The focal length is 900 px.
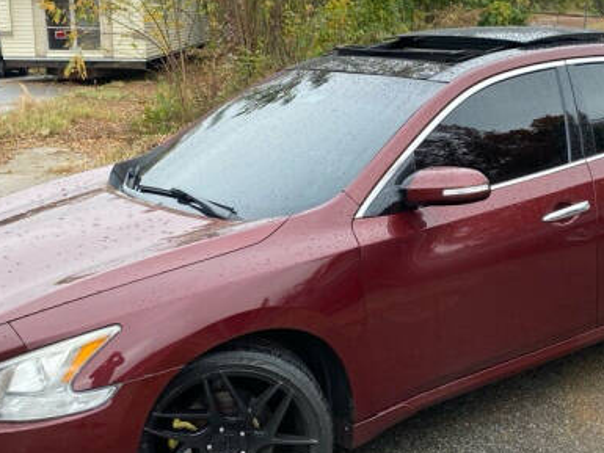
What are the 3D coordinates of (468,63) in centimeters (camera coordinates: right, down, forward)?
(70, -68, 379)

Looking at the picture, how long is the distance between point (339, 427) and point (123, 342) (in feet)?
3.02

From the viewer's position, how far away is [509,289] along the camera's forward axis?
356cm

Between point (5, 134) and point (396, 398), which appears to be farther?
point (5, 134)

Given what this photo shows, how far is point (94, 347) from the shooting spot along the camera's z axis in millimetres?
2748

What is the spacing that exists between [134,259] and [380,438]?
139 cm

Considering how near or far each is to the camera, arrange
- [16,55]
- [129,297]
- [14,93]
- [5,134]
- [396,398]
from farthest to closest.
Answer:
[16,55], [14,93], [5,134], [396,398], [129,297]

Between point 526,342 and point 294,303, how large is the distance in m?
1.21

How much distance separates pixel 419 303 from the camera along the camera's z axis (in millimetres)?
3316

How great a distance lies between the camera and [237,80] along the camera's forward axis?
10.4 meters

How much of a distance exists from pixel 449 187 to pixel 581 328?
1158 millimetres

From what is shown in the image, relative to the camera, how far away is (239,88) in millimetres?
10229

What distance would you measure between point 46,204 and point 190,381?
143 cm

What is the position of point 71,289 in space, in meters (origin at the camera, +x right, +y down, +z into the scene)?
(-0.71, 0.20, 2.89)

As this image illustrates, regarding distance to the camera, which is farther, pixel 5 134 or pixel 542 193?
pixel 5 134

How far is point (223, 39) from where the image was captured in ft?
34.8

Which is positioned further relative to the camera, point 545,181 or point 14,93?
point 14,93

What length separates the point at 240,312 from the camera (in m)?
2.92

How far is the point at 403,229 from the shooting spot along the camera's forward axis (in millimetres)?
3278

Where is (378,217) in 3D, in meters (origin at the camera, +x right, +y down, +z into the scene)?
(0.28, -0.03, 3.27)

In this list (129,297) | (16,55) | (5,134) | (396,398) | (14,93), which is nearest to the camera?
(129,297)

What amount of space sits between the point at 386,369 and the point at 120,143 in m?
8.64

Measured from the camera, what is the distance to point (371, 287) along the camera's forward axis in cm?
320
